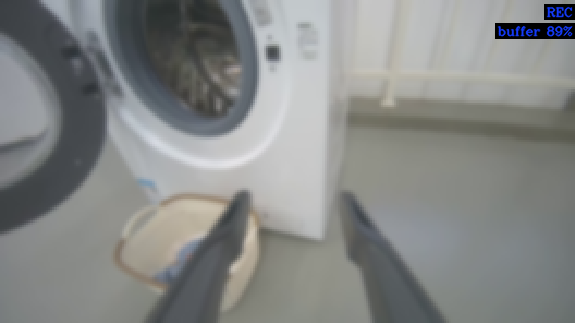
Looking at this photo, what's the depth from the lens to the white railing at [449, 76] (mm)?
975

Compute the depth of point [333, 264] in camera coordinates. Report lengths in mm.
526

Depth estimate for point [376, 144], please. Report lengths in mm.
972

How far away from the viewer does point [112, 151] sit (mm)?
1115

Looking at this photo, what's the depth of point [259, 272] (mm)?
523

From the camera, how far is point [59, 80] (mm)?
398

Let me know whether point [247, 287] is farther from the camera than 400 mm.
Yes

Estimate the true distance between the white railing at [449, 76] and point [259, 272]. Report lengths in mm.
1112

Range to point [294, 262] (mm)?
539

